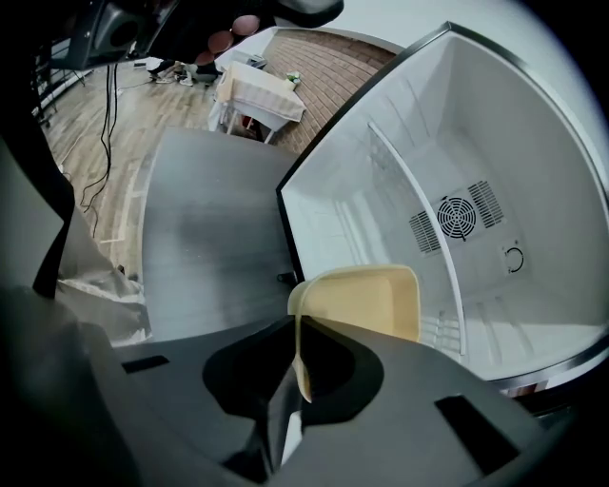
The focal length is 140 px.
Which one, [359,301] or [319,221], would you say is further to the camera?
[319,221]

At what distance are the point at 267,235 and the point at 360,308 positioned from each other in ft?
0.78

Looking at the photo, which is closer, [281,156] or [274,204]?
[274,204]

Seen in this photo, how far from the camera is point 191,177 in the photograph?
0.808 feet

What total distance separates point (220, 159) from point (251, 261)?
272 mm

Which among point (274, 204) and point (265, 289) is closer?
point (265, 289)

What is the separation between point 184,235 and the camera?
21.1 cm

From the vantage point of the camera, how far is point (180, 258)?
0.645ft

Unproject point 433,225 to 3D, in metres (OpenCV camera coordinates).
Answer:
(0.156, -0.021, 0.136)

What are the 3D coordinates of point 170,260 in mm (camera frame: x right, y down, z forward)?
(-218, 27, 186)

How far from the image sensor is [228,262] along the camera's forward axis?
0.25 meters

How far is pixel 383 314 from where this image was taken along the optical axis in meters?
0.16

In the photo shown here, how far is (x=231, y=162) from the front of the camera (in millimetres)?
321

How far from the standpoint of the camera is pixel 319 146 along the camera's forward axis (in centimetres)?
21.9

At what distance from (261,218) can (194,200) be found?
0.15 meters

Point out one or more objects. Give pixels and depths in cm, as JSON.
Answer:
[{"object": "container", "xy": [365, 299], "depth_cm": 15.7}]

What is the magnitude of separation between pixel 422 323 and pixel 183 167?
606 millimetres

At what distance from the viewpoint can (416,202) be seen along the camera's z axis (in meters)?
0.27
